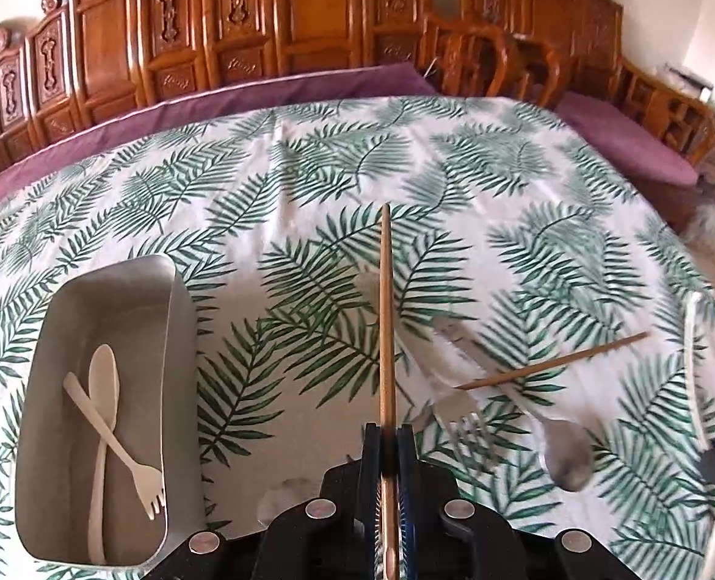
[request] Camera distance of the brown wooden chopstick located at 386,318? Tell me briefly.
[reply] Looks like 0.154 m.
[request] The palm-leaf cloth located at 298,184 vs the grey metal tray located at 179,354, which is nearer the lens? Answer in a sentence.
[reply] It looks like the grey metal tray is nearer.
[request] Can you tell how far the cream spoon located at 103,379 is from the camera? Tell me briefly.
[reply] 0.219 m from the camera.
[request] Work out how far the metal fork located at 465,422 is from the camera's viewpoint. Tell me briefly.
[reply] Close to 0.218 m.
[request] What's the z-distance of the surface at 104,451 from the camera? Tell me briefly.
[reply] Around 0.195 m.
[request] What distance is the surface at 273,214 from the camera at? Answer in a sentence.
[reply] The depth is 0.353 m.
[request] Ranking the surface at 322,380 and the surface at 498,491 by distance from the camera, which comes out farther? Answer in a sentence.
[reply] The more distant is the surface at 322,380.
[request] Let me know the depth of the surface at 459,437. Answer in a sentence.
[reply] I'd estimate 0.212 m.
